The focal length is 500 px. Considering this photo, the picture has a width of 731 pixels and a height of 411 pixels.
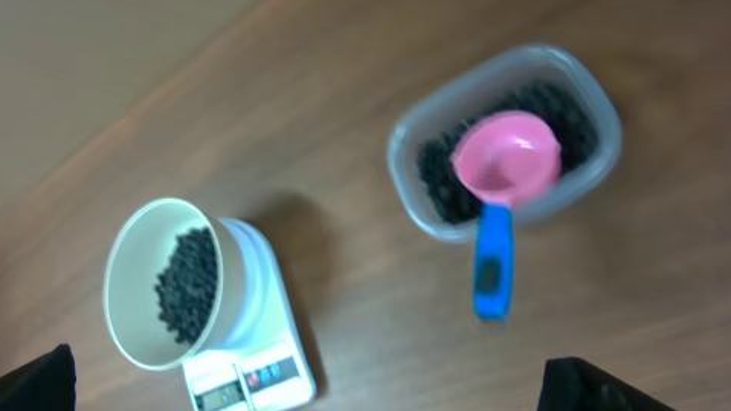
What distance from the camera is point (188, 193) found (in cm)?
62.1

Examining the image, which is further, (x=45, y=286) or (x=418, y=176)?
(x=45, y=286)

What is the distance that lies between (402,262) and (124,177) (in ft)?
1.467

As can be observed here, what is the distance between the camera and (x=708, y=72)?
15.66 inches

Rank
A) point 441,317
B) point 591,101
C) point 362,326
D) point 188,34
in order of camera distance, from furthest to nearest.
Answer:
point 188,34
point 362,326
point 441,317
point 591,101

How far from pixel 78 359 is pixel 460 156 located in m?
0.599

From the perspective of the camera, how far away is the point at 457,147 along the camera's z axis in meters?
0.431

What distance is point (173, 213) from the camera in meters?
0.509

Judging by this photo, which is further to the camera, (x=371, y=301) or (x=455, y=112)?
(x=371, y=301)

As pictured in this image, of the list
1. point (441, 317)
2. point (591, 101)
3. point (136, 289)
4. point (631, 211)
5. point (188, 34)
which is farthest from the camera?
point (188, 34)

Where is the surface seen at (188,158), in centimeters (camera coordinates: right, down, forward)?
(-23.4, -6.2, 63.3)

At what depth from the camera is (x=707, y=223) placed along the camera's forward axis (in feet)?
1.253

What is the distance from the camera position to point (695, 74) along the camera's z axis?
0.401 meters

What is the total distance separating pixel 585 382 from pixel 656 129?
379mm

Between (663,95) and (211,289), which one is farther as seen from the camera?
(211,289)

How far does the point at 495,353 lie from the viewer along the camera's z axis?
16.84 inches

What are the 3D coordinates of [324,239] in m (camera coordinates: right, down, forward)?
(-0.044, 0.035, 0.520)

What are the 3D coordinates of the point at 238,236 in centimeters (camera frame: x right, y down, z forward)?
(-13.5, 3.2, 51.6)

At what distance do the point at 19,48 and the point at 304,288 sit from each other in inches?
17.74

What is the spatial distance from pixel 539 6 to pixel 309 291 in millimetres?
350

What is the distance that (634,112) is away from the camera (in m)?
0.415

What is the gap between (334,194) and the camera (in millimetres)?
524

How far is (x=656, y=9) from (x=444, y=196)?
0.227m
